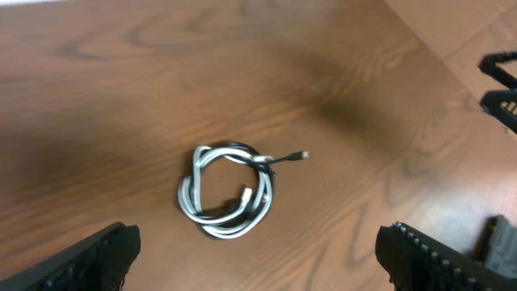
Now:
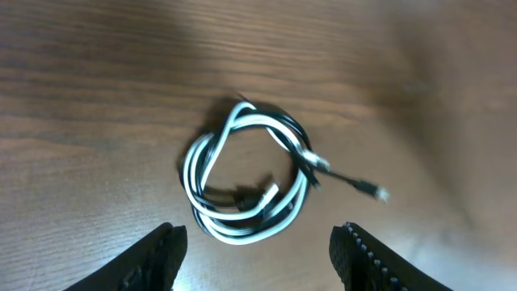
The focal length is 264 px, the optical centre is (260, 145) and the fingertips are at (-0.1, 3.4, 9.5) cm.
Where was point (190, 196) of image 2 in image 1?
[192, 217]
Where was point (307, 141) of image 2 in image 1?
[255, 151]
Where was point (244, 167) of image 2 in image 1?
[222, 188]
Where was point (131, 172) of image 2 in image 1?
[149, 222]
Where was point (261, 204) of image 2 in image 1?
[242, 203]
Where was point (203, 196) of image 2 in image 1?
[200, 214]
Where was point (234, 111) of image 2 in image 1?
[196, 155]
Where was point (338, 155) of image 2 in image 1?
[283, 150]
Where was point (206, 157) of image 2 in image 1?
[191, 191]
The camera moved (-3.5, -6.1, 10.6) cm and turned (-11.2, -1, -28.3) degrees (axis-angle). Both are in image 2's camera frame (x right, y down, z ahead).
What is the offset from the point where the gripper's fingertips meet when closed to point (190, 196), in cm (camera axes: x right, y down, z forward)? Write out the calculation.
Match in image 1: (192, 217)
Lens distortion: small
With the camera's turn undone = (192, 217) rotated by (11.2, 1, 28.3) degrees = (185, 127)
Shift in y = 127 - 196 = -69 px
Pixels from centre = 127 - 145 = -18 px
Depth = (focal length * move down - pixels from centre * move ahead) / shift = (264 * (-6.1) - (-18) * 10.6) / (-69) = (-1610.4 - (-190.8)) / (-69) = -1419.6 / (-69) = 20.6 cm
Right of the camera = (x - centre x) * depth / focal length = (190 - 260) * 20.6 / 264 = -5.5 cm
Down from the camera = (y - centre y) * depth / focal length = (196 - 145) * 20.6 / 264 = 4.0 cm
Offset = (right, down, depth) - fingertips = (-5.5, 4.0, 20.6) - (-0.1, 3.4, 9.5) = (-5.4, 0.6, 11.1) cm
If I closed now, would that point be between the fingertips? no
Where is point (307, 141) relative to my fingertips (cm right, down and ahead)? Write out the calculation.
Match in image 1: (255, 151)
Lens distortion: small
With the camera's turn undone = (255, 151) rotated by (11.2, 1, 28.3) degrees = (270, 99)
Shift in y = 99 - 141 = -42 px
Pixels from centre = 99 - 145 = -46 px
Depth = (focal length * move down - pixels from centre * move ahead) / shift = (264 * (-6.1) - (-46) * 10.6) / (-42) = (-1610.4 - (-487.6)) / (-42) = -1122.8 / (-42) = 26.7 cm
Right of the camera = (x - centre x) * depth / focal length = (307 - 260) * 26.7 / 264 = 4.8 cm
Down from the camera = (y - centre y) * depth / focal length = (141 - 145) * 26.7 / 264 = -0.4 cm
Offset = (right, down, depth) - fingertips = (4.8, -0.4, 26.7) - (-0.1, 3.4, 9.5) = (4.9, -3.8, 17.2) cm
If I closed now, would that point be between the fingertips? no
